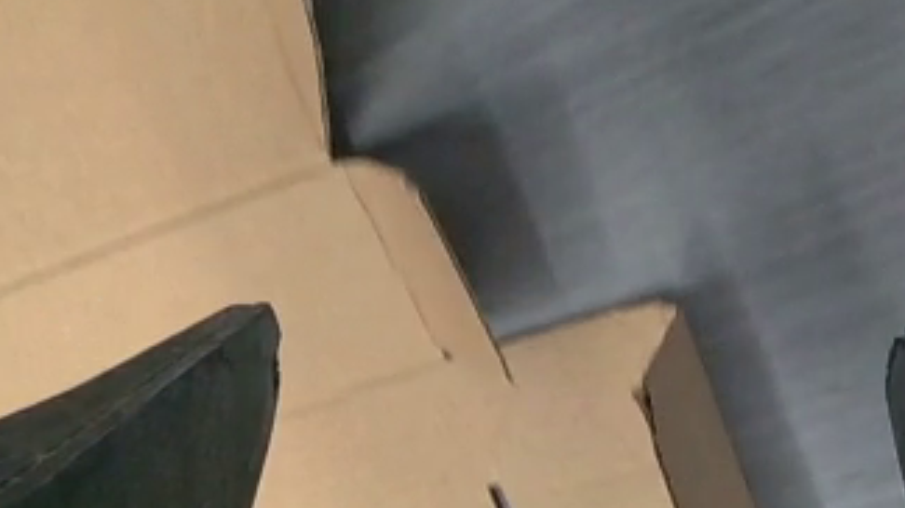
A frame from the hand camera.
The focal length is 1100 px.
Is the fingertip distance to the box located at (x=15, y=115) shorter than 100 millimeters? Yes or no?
No
